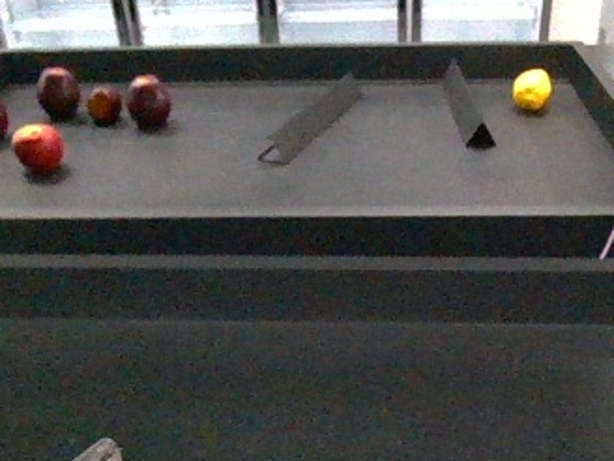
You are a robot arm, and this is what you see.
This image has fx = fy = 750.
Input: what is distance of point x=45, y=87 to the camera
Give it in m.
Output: 1.431 m
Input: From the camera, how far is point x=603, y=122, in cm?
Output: 125.3 cm
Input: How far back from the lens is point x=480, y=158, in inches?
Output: 46.4 in
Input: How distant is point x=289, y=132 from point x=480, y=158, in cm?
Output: 31.7 cm
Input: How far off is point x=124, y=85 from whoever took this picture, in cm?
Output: 157.1 cm
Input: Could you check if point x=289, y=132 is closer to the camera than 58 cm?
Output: no
